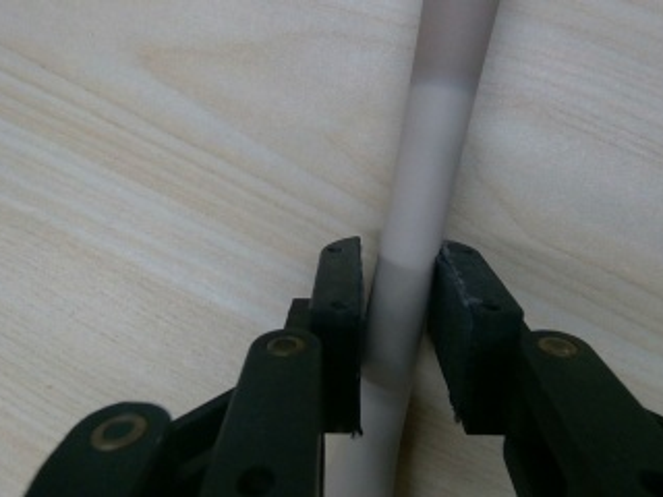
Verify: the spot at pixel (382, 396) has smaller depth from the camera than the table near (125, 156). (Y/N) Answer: Y.
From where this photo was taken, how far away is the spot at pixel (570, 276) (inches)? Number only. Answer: 4.2
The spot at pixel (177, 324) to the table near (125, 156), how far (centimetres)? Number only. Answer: 4.7
